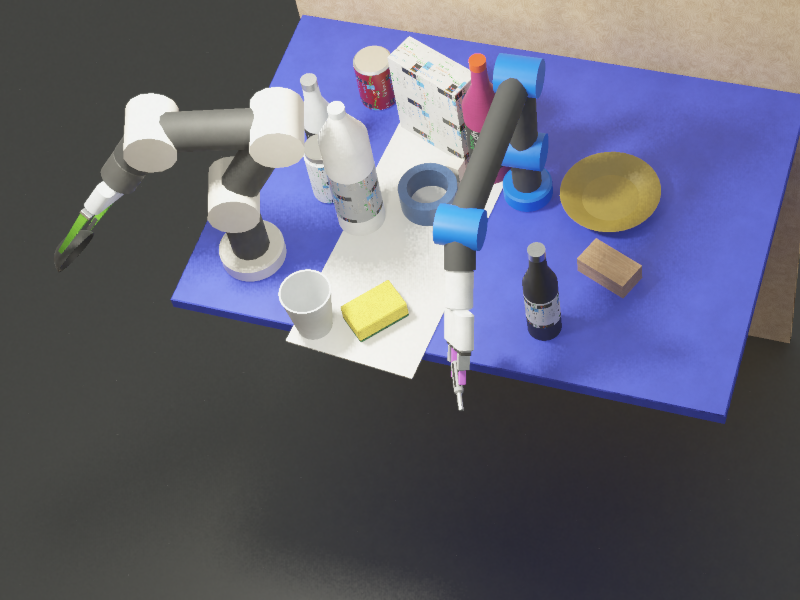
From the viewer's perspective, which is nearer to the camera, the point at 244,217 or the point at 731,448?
the point at 244,217

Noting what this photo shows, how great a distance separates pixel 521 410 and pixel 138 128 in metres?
1.357

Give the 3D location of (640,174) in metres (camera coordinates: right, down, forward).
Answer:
(0.437, -0.228, 3.226)

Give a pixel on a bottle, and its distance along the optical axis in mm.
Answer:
[541, 296], 2955 mm

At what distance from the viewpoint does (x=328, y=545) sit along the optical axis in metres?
3.872

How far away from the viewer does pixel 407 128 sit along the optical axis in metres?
3.359

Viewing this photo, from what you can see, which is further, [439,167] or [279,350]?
[279,350]

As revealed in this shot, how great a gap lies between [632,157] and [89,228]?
3.272 ft

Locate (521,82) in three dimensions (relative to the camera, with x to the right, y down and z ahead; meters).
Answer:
(0.204, -0.365, 2.977)

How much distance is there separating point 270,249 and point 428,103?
0.391 m

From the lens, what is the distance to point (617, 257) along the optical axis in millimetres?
3101

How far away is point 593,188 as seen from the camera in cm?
323.3

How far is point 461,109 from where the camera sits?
3.183 metres

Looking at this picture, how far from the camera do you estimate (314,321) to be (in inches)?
120.70

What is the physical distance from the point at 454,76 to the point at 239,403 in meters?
1.230

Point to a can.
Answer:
[374, 77]

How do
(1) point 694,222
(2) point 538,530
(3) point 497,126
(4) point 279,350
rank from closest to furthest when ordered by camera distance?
(3) point 497,126, (1) point 694,222, (2) point 538,530, (4) point 279,350

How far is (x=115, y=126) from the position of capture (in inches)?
182.24

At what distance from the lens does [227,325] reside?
13.883 ft
